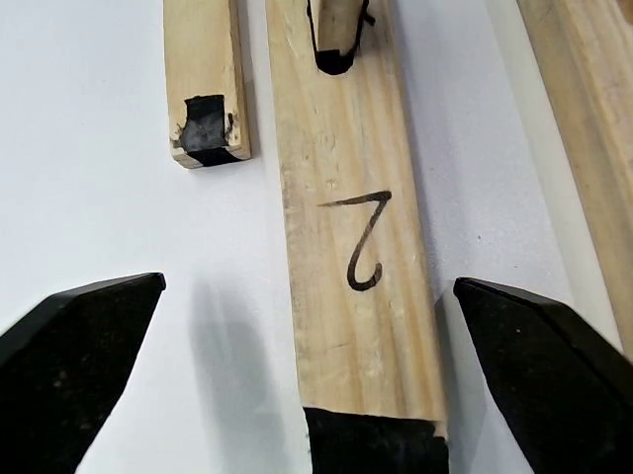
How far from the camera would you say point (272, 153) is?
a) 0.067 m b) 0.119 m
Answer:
b
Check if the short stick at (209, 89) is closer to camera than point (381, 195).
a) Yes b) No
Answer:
b
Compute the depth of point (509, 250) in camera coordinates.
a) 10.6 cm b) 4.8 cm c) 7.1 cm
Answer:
a
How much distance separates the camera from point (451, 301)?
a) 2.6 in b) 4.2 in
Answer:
b
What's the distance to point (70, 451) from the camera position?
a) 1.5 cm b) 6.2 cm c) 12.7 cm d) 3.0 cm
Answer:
b
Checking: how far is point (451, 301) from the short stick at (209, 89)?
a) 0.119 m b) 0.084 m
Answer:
a
